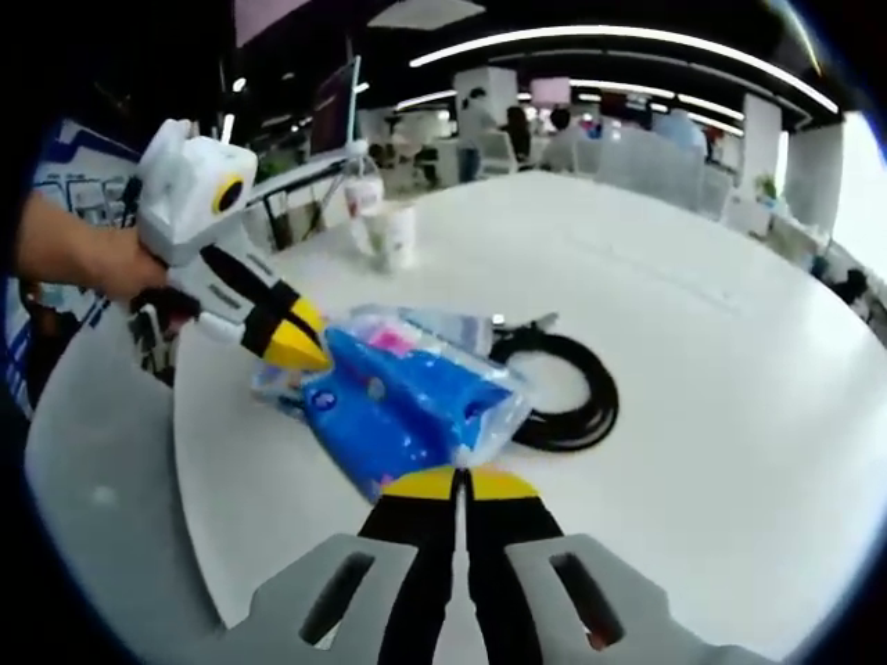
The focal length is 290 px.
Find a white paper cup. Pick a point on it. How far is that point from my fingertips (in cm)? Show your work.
Where the fingertips would meet: pixel (481, 457), depth ≈ 12.8 cm
White paper cup: pixel (390, 222), depth ≈ 32.8 cm
Forward = object depth − fingertip depth = 32.8 − 12.8 = 20.0 cm
Right of the fingertips ≈ -9.1 cm
Down from the fingertips ≈ -19.3 cm
Straight-line distance = √(forward² + right² + down²) = √(20.0² + (-9.1)² + (-19.3)²) = 29.2 cm
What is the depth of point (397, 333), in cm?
21.5
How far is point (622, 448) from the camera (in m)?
0.16
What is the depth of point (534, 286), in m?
0.32
